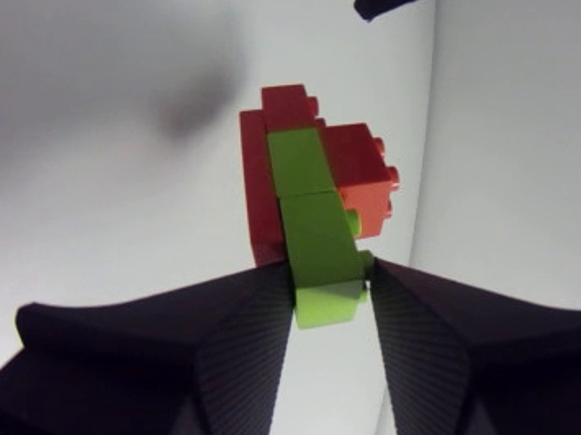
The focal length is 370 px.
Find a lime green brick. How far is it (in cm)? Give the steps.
Position in the image: (300, 170)
Endpoints: (270, 166), (325, 158)
Size in the image = √((325 − 270)² + (166 − 158)²) = 56 px
Actual size ≈ 2.0 cm
Depth = focal length × actual size / size in the image = 370 × 2.0 / 56 = 13.2 cm
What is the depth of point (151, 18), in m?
0.129
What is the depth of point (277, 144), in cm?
13.6
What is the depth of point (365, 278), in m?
0.107
